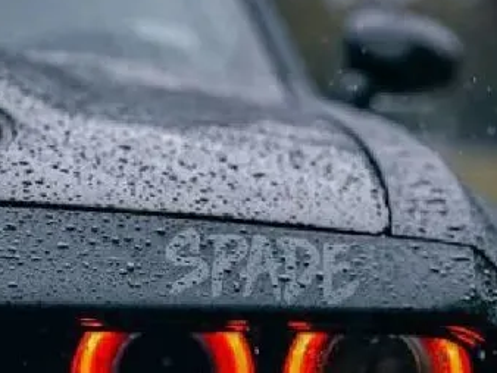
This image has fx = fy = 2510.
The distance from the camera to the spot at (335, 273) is 231.4 centimetres.
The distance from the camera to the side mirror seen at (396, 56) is 462.1 centimetres.
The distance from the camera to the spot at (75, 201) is 234.9 centimetres.
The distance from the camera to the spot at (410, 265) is 234.0 centimetres.
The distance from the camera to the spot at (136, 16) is 433.1 centimetres.
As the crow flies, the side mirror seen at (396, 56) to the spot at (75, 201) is 237.4 centimetres.
